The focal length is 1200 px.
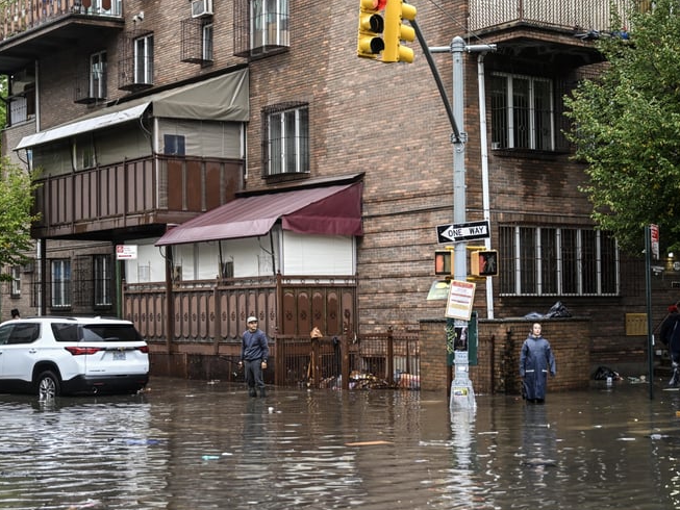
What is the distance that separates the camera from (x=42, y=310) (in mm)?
41092

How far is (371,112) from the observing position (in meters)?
28.4

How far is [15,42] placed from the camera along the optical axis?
128ft

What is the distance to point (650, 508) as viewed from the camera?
1008 centimetres

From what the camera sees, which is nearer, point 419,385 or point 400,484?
point 400,484

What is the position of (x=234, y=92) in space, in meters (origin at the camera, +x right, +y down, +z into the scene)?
(-2.81, -4.35, 32.21)

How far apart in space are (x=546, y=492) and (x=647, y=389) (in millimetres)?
14250

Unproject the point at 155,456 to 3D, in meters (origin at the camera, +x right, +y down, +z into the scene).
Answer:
(-2.16, 2.36, 14.13)

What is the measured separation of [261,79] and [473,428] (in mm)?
16916

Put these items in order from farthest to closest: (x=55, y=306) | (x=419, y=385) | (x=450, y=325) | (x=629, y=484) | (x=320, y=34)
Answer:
(x=55, y=306) > (x=320, y=34) > (x=419, y=385) > (x=450, y=325) > (x=629, y=484)

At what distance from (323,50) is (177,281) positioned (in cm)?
727

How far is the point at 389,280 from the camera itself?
2782cm

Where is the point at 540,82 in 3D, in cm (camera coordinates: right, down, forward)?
(460, -394, 2741)

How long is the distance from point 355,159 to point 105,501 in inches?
744

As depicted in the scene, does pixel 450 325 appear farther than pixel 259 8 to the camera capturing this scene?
No

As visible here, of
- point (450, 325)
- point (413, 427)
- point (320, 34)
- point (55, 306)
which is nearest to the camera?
point (413, 427)

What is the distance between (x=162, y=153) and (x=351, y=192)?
5.96 metres

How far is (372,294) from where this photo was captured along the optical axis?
1118 inches

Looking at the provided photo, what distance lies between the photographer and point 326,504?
10400 mm

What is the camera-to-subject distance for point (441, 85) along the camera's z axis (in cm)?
1952

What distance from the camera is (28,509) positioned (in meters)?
10.3

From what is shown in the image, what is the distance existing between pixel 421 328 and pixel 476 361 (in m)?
3.97

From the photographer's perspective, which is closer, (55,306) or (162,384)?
(162,384)
